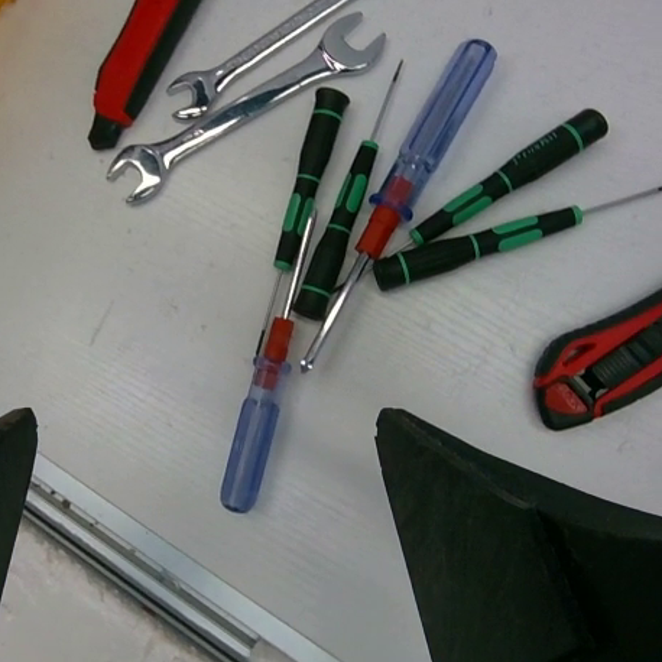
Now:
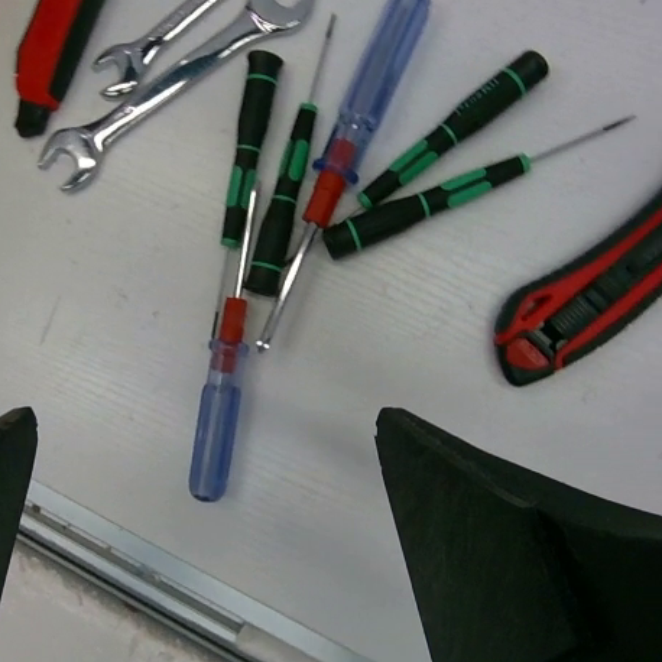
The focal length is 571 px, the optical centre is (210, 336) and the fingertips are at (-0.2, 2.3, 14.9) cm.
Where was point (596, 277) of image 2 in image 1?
[641, 331]
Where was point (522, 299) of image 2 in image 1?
[565, 346]
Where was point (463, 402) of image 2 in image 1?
[497, 441]
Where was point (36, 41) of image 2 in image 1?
[118, 62]
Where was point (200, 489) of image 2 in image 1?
[231, 499]
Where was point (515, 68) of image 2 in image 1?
[574, 124]
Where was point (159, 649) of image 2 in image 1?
[174, 654]
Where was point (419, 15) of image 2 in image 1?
[485, 67]
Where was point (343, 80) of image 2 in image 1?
[405, 122]
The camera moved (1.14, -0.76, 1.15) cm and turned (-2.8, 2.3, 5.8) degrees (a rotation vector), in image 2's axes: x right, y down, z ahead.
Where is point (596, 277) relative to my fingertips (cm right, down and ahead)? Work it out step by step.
Same point in image 1: (641, 331)
Lens distortion: small
Without the rotation = (641, 331) rotated by (2.8, -2.3, -5.8) degrees = (603, 262)
Shift in y = 262 − 277 = -15 px
Pixels from centre = 262 − 336 = -74 px
Depth = (focal length × move down − pixels from centre × move ahead) / shift = (571 × (-0.76) − (-74) × 1.15) / (-15) = (-433.96 − (-85.1)) / (-15) = -348.86 / (-15) = 23.3 cm
Right of the camera ≈ 16.0 cm
Down from the camera ≈ -2.4 cm
Offset = (right, down, depth) − fingertips = (16.0, -2.4, 23.3) − (-0.2, 2.3, 14.9) = (16.2, -4.7, 8.4) cm
Between the fingers? no
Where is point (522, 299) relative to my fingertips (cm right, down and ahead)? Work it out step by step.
Same point in image 1: (565, 346)
Lens distortion: small
Without the rotation = (565, 346) rotated by (2.8, -2.3, -5.8) degrees = (532, 284)
Shift in y = 284 − 299 = -15 px
Pixels from centre = 284 − 336 = -52 px
Depth = (focal length × move down − pixels from centre × move ahead) / shift = (571 × (-0.76) − (-52) × 1.15) / (-15) = (-433.96 − (-59.8)) / (-15) = -374.16 / (-15) = 24.9 cm
Right of the camera = (x − centre x) × depth / focal length = (522 − 210) × 24.9 / 571 = 13.6 cm
Down from the camera = (y − centre y) × depth / focal length = (299 − 336) × 24.9 / 571 = -1.6 cm
Offset = (right, down, depth) − fingertips = (13.6, -1.6, 24.9) − (-0.2, 2.3, 14.9) = (13.8, -3.9, 10.0) cm
Between the fingers? no
